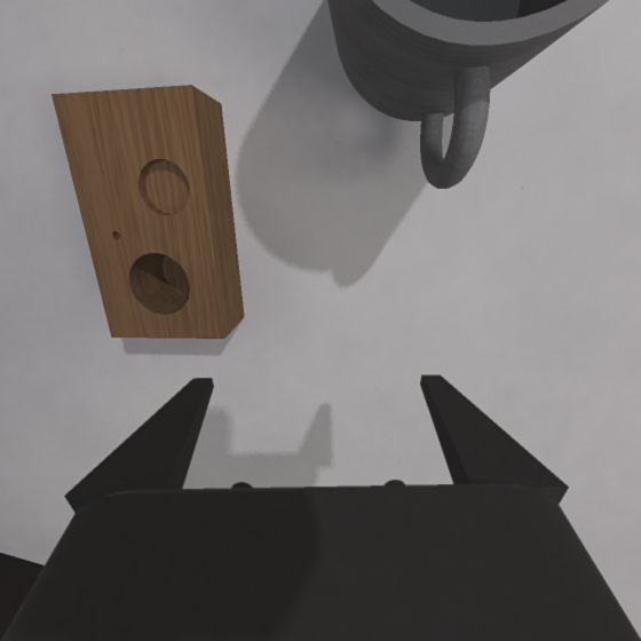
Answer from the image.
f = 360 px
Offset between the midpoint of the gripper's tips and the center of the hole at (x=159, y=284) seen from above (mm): 96 mm
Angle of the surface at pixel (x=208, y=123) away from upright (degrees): 0°
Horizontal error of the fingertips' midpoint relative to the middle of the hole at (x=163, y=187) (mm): 108 mm
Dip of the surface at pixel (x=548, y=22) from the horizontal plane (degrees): 0°
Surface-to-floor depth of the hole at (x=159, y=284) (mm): 36 mm
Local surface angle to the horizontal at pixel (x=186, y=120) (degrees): 0°
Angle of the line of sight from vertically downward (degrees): 21°
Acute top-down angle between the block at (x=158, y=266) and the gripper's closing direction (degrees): 89°
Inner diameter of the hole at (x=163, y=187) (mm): 27 mm
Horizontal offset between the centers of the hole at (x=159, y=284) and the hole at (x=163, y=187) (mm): 51 mm
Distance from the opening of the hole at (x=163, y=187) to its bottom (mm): 7 mm
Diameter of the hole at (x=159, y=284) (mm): 35 mm
